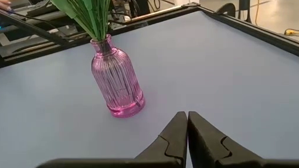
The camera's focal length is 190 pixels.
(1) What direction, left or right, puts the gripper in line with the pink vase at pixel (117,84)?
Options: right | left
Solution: left
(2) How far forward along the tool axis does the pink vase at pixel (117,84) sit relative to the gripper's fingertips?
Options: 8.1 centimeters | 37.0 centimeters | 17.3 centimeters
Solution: 17.3 centimeters
